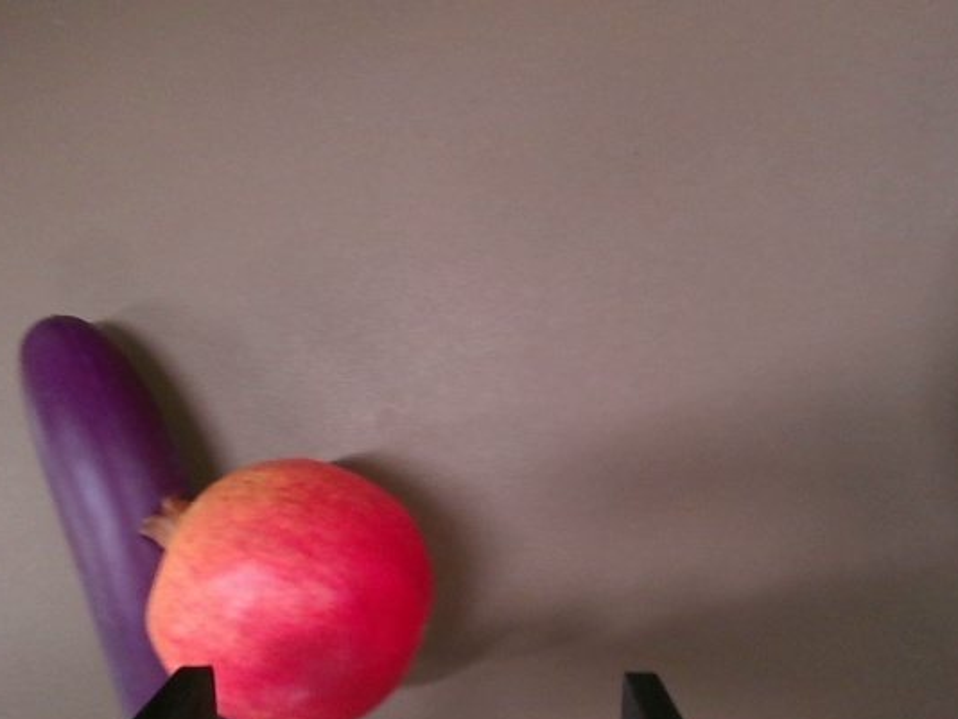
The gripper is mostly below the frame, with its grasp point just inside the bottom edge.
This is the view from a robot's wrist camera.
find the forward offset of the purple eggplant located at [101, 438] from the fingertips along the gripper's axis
The purple eggplant located at [101, 438] is 63 millimeters ahead.

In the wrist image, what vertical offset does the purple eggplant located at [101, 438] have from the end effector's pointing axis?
Just 51 millimeters up.

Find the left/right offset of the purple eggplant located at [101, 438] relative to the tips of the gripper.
106 millimeters left, approximately.

